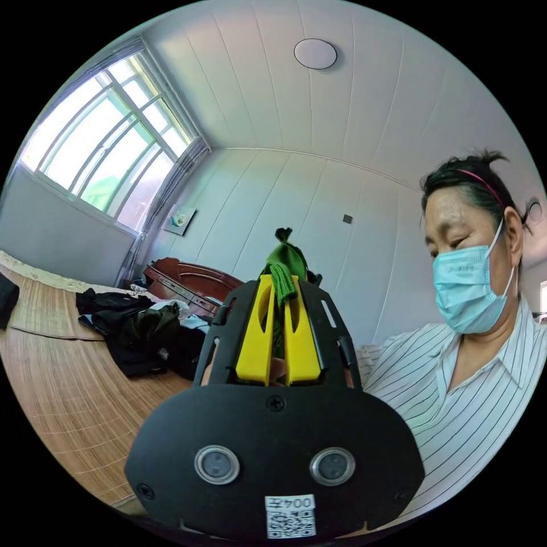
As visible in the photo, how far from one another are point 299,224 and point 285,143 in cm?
174.9

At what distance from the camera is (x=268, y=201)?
2.23m

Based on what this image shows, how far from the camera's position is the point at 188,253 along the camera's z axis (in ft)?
7.59

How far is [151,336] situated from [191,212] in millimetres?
2447

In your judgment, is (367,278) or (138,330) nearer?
(138,330)

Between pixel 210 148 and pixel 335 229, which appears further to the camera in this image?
pixel 210 148

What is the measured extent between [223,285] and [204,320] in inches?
32.25

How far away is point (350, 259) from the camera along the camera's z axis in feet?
6.07

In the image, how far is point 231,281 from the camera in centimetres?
202.2

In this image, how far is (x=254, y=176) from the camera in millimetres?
2386

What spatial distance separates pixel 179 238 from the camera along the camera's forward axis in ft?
7.88

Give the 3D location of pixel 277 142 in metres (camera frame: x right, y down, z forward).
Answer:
(0.008, -2.526, 2.313)

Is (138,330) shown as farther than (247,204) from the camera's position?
No

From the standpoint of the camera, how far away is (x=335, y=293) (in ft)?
5.93

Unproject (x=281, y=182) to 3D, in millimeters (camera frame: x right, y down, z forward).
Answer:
(79, -1542, 2269)

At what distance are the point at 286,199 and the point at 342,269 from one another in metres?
1.28

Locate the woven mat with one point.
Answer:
(62, 387)

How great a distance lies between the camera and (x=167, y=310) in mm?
967

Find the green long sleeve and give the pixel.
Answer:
(286, 268)
